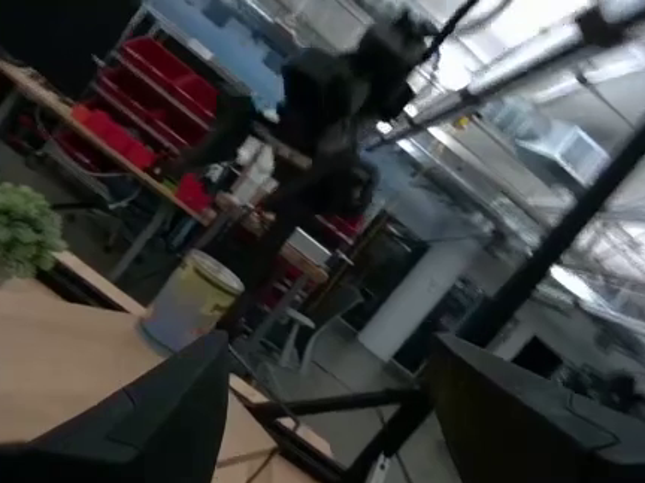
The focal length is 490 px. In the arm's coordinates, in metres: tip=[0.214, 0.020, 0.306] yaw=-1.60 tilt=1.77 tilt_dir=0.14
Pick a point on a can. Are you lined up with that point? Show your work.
Can: pixel (190, 298)
Where the gripper would land, going straight down: below the image
Gap right in the image: about -0.063 m
Gap up in the image: about 0.360 m
Image right, in the arm's axes = (cos(yaw), sin(yaw)) = (cos(-1.60), sin(-1.60)) = (-0.029, -1.000)
Image up, in the arm's axes = (-sin(yaw), cos(yaw)) = (1.000, -0.029)
Move = gap right * image right + gap up * image up = -0.063 * (-0.029, -1.000) + 0.360 * (1.000, -0.029) = (0.362, 0.053) m
Target = tip + move = (0.214, 0.020) + (0.362, 0.053) = (0.576, 0.073) m
Length of the move = sqrt(0.362^2 + 0.053^2) = 0.366 m
Lined up (within 0.02 m)? 0.366 >= 0.02, so no
